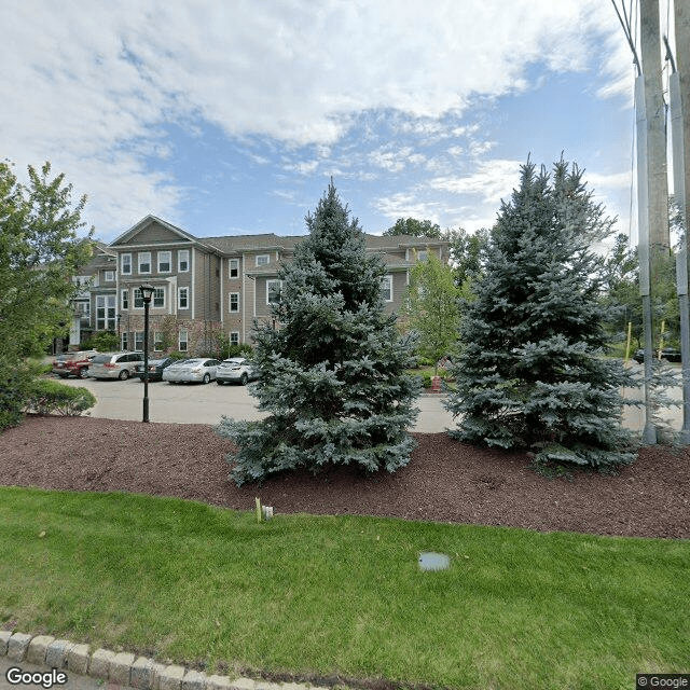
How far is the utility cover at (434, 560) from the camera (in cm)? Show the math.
Edge pixels: (418, 561), (450, 561)
True size ≈ 26.5 cm
Apparent size = 450 - 418 = 32 px
Focal length ≈ 400 px
Distance from the camera = focal length × true size / apparent size = 400 × 26.5 / 32 = 331.2 cm
